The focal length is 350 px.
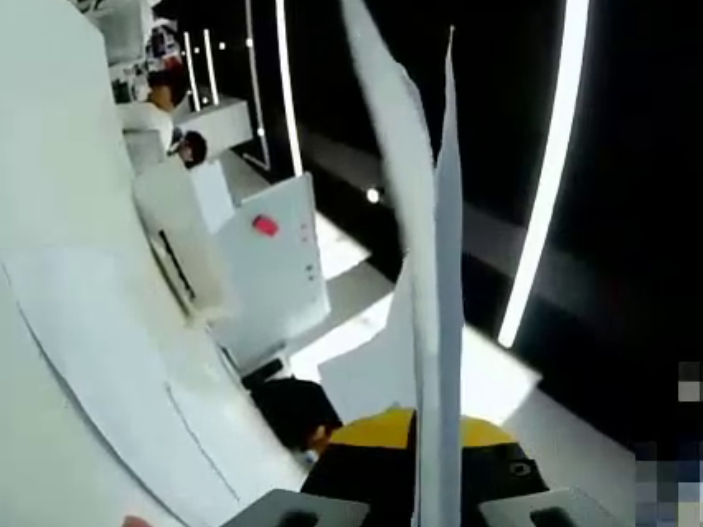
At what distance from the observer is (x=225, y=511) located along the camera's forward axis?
0.628ft

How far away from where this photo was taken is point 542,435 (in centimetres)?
237.0

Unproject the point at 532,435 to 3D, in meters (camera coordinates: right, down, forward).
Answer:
(1.459, 1.488, 2.386)

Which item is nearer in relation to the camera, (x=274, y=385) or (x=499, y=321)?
(x=274, y=385)

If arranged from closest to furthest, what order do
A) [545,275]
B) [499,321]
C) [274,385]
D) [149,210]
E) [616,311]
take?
[149,210] < [274,385] < [616,311] < [545,275] < [499,321]

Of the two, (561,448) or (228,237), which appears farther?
(561,448)

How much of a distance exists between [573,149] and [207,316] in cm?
235.6

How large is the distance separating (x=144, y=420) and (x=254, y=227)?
3.869 ft

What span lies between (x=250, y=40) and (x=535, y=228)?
502.9cm

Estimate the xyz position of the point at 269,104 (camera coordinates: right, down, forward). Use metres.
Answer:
(-1.354, -2.423, 4.925)

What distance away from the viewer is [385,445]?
83 mm

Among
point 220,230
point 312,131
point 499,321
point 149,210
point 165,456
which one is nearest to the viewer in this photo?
point 165,456

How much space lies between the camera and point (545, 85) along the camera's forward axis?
1.873m

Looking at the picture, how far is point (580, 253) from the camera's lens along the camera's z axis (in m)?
2.239

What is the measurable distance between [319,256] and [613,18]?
2.237m

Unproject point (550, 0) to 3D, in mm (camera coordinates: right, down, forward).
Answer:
(1214, -1739, 1502)

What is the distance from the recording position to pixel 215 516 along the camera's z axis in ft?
0.555

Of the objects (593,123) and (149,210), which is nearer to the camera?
(149,210)

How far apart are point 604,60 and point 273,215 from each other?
2.125 meters

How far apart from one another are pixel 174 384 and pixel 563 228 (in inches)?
105.44

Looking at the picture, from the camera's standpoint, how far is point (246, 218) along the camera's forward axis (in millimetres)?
1262

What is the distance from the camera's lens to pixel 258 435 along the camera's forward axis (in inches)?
29.90

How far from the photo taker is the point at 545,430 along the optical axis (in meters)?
2.398
